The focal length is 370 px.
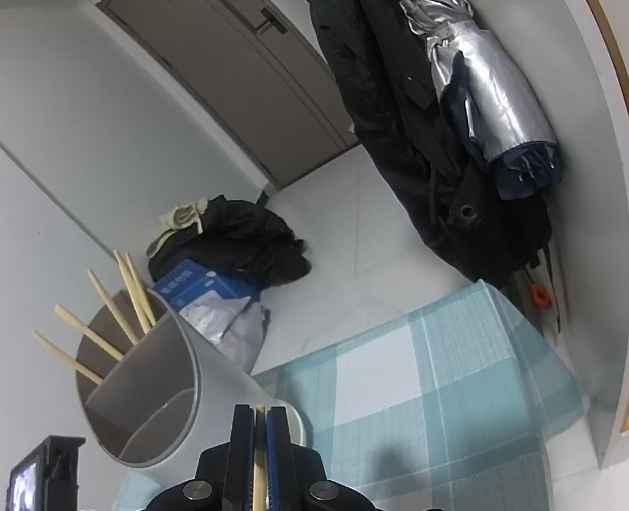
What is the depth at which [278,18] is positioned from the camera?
196.0cm

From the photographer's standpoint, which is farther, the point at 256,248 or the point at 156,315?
the point at 256,248

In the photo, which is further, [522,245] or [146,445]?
[522,245]

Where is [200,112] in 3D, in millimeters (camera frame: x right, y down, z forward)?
(-749, -1026, 2343)

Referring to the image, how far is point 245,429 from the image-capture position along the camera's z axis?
96 mm

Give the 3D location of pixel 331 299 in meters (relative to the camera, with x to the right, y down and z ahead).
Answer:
(0.058, 0.144, 1.216)

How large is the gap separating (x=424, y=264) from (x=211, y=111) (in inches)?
77.60

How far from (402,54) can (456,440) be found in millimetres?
322

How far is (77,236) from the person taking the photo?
3.929 feet

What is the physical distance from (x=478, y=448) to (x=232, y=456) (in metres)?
0.17

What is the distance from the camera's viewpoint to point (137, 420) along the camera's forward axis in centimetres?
22.0

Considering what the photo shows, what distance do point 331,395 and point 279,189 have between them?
250.7 cm

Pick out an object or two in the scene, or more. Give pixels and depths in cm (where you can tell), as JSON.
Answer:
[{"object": "umbrella", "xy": [477, 83], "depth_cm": 25.5}, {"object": "holder", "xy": [163, 392]}]

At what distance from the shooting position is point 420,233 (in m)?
0.46

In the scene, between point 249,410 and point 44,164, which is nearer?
point 249,410

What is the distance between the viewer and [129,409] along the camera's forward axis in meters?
0.22

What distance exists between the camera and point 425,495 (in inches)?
6.92

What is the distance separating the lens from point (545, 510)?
12.6cm
